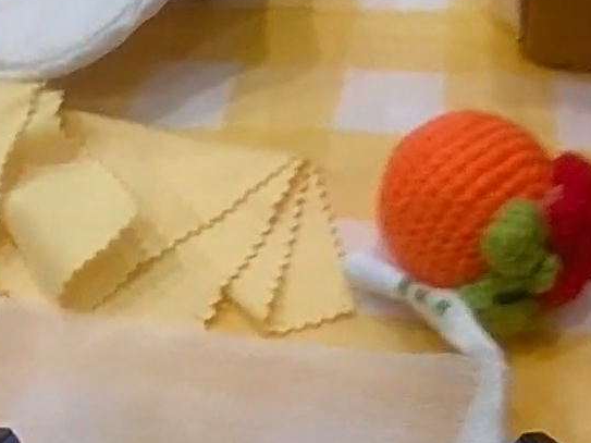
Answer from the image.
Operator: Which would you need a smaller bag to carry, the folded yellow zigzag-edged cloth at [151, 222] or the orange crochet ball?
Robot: the orange crochet ball
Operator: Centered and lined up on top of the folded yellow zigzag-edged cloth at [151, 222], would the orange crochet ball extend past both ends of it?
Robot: no
